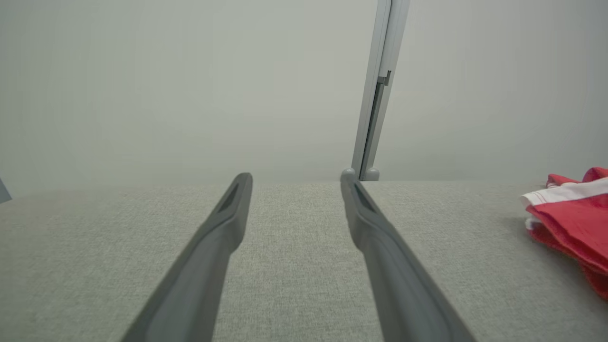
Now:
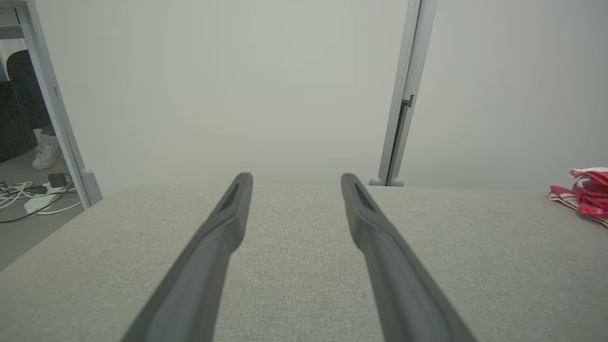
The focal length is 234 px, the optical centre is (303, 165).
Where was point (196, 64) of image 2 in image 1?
[114, 28]
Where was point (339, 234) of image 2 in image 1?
[301, 266]
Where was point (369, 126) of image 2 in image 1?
[340, 108]
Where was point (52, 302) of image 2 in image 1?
out of view
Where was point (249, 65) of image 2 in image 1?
[186, 29]
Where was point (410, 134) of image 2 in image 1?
[386, 117]
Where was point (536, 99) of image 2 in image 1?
[519, 78]
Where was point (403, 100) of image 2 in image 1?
[379, 78]
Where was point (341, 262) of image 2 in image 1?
[303, 323]
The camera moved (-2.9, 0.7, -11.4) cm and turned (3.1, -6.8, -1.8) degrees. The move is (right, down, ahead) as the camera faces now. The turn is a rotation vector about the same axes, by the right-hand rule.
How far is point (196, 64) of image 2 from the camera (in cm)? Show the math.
Match in image 1: (114, 28)
Lens distortion: too large to triangulate
Estimated depth ≈ 63.3 cm
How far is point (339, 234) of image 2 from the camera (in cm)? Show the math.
Match in image 1: (301, 266)
Lens distortion: small
Corrected for the turn = (301, 266) rotated by (-3.1, 6.8, 1.8) degrees = (326, 282)
Shift in y = 282 - 234 = 48 px
Pixels from centre = 282 - 165 = 117 px
Depth = (focal length * move down - pixels from centre * move ahead) / shift = (234 * 0.7 - 117 * (-11.4)) / 48 = (163.8 - (-1333.8)) / 48 = 1497.6 / 48 = 31.2 cm
